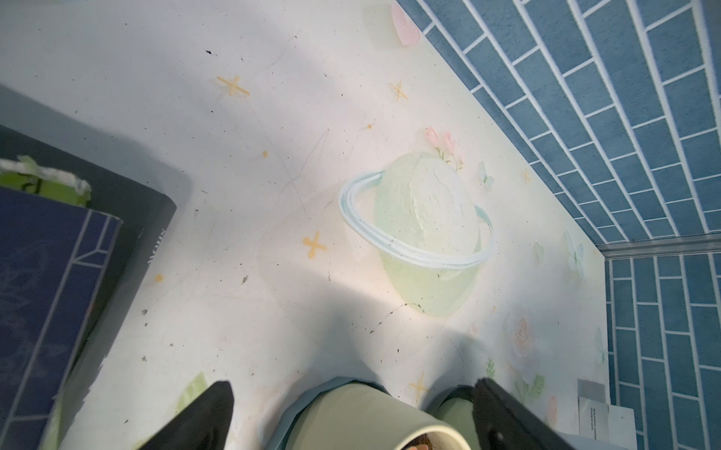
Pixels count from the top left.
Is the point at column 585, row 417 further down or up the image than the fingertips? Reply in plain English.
In the image, the point at column 585, row 417 appears further down.
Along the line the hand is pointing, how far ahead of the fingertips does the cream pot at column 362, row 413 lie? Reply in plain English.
Depth-wise, along the approach, the cream pot at column 362, row 413 lies in front of the fingers by 35mm.
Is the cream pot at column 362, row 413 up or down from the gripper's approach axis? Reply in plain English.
In the tool frame, pointing straight at the cream pot at column 362, row 413 requires the gripper to move down.
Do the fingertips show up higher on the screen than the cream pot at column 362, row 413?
Yes.
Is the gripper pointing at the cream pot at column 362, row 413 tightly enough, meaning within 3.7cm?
no
